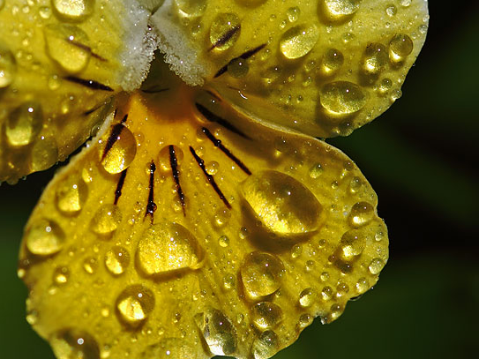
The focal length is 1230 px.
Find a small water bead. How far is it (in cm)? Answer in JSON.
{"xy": [282, 204], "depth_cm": 4.8}
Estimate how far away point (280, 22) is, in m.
0.047
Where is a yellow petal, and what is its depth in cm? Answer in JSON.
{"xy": [194, 236], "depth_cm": 4.8}
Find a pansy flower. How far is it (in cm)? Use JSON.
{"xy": [158, 33], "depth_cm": 4.8}
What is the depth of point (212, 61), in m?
0.048
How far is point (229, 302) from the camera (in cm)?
4.7
